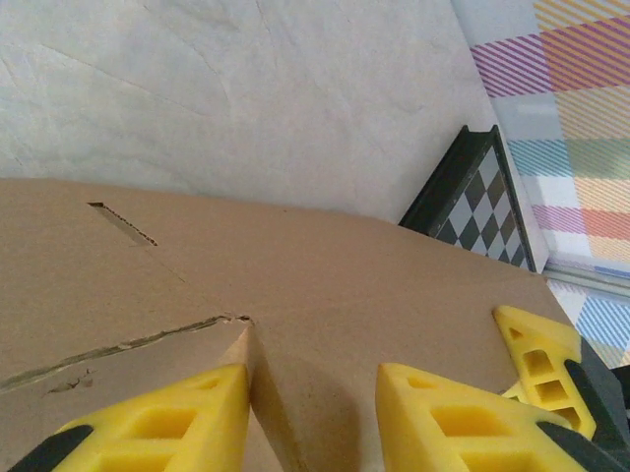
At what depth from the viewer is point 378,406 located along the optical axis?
0.087 m

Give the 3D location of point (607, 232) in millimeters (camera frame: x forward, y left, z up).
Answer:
(668, -522, 8)

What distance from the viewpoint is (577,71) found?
44.2cm

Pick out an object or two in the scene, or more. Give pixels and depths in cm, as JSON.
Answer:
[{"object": "box", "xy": [345, 286], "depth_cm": 15.1}]

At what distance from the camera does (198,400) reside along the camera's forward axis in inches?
2.79

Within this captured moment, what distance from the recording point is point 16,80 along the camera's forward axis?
0.206 metres

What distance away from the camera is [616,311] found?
774 millimetres

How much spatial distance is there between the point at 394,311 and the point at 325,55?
270 millimetres

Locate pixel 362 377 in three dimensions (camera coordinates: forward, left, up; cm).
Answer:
(10.7, -1.5, -3.9)

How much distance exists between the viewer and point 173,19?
0.251 metres

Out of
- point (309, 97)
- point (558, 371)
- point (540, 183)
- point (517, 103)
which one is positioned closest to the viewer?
point (558, 371)

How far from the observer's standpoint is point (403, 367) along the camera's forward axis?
0.280 feet

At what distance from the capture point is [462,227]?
1.542ft

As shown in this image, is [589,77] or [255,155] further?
[589,77]

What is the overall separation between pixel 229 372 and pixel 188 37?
25.0 cm

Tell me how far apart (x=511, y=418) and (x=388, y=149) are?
1.237 ft

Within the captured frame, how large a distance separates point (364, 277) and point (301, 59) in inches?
9.00

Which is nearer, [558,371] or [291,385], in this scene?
[291,385]
